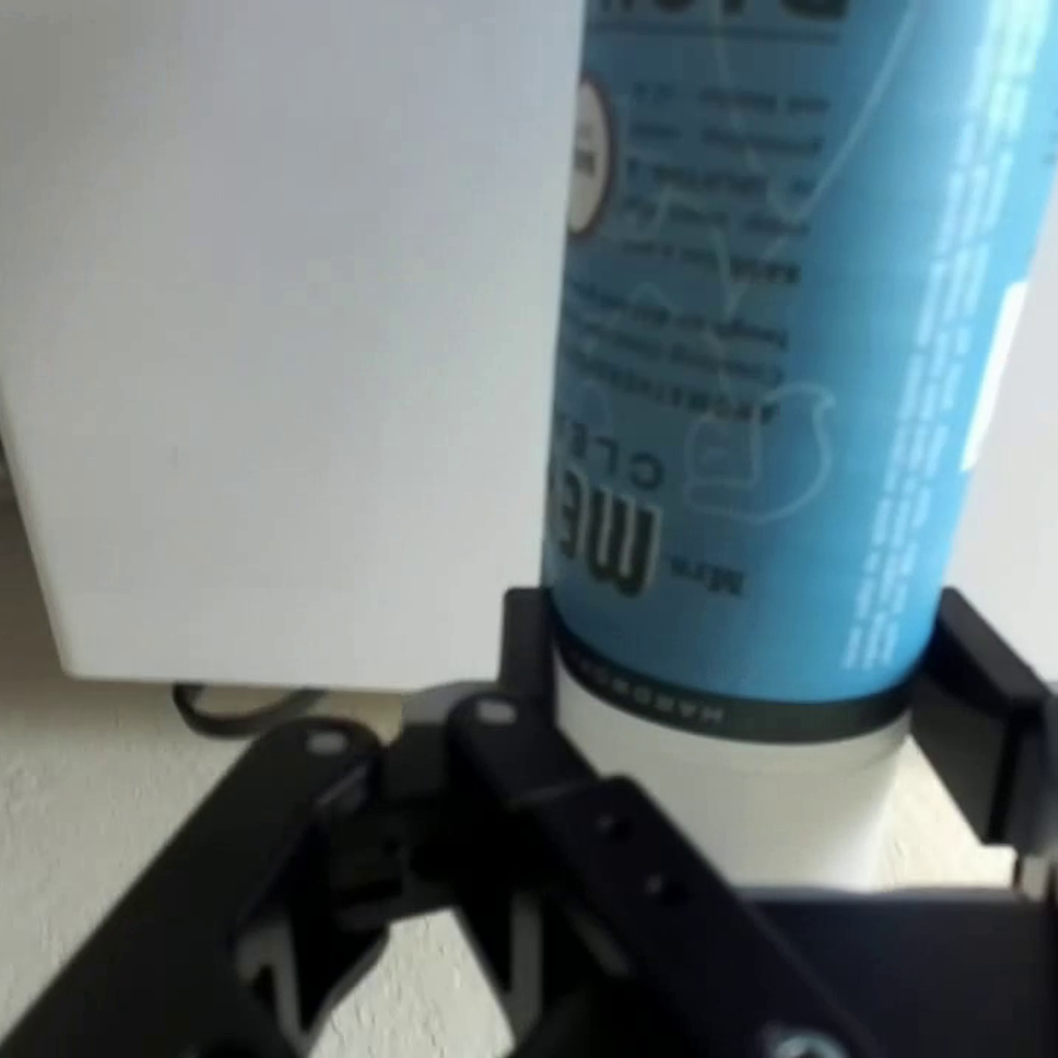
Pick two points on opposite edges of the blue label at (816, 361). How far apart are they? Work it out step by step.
Actual size ≈ 5.3 cm
Edges: (558, 343), (995, 375)
Size in the image = sqrt((995 - 558)^2 + (375 - 343)^2) = 438 px
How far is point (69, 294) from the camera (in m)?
0.250
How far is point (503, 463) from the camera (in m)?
0.289
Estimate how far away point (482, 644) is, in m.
0.340
